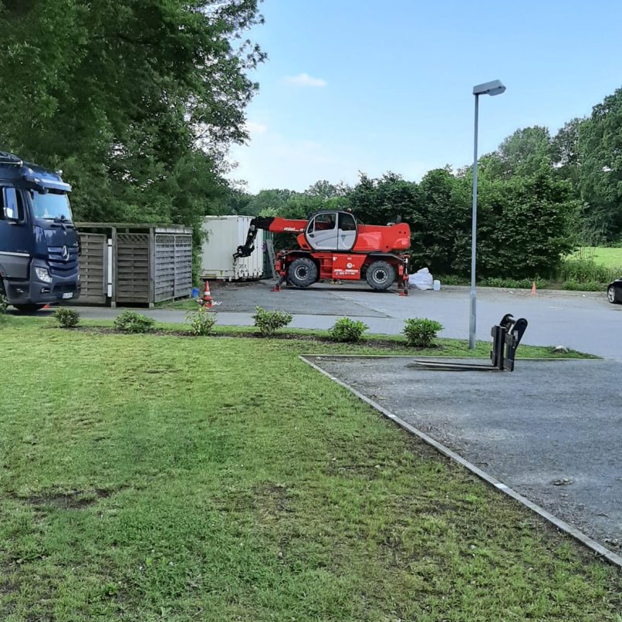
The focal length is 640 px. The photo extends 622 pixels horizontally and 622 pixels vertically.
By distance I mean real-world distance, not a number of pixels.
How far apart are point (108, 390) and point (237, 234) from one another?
19551mm

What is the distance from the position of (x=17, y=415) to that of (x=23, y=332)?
18.5 ft

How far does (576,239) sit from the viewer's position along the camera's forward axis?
29.7 m

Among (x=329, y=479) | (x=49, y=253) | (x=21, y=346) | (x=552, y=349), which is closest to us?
(x=329, y=479)

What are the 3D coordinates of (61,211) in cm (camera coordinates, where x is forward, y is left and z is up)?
(1405, 540, 217)

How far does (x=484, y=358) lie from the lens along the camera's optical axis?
32.9ft

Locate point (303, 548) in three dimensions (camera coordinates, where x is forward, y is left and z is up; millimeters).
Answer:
(3325, 36, -1208)

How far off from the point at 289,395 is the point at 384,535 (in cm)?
338

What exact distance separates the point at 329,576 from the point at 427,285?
78.4 feet

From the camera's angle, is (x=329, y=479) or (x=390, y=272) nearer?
(x=329, y=479)

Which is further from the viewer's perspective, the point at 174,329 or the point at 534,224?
the point at 534,224

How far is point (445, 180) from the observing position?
32332mm

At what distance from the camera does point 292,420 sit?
5828mm

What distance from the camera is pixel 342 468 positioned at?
4.60 meters

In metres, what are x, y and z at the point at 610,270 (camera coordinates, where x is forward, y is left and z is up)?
(28.89, -13.59, 1.84)

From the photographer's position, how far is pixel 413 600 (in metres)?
2.86

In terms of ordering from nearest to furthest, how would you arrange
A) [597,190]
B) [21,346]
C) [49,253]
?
[21,346]
[49,253]
[597,190]

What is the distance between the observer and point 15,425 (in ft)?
17.7

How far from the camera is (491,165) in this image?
222 feet

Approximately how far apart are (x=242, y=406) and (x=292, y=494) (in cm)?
231

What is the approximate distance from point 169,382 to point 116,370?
0.98 meters

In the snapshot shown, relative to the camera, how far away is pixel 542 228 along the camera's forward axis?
2908cm

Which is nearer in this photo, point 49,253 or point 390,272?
point 49,253
